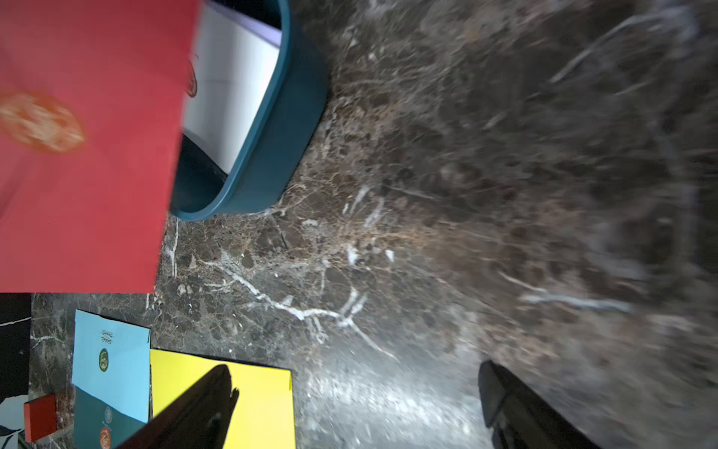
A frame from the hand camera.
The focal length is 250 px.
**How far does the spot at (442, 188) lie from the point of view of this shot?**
0.169 m.

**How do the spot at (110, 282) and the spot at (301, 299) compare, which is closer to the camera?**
The spot at (110, 282).

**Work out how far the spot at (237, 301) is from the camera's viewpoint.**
0.251 m.

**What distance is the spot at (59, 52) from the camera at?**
0.109 m.

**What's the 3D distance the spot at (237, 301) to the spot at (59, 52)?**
0.199 m.

